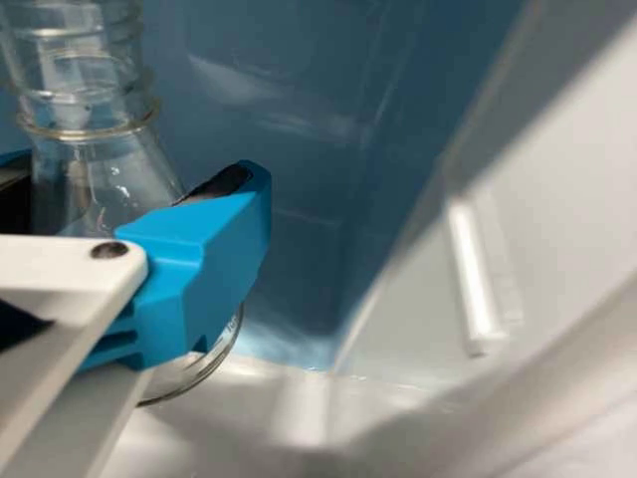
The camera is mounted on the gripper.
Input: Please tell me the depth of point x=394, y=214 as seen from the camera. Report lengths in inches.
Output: 7.9
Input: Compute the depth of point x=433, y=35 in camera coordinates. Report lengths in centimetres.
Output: 21.0
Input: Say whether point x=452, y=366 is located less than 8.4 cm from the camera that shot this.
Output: Nope
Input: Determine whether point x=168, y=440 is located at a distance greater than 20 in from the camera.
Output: Nope
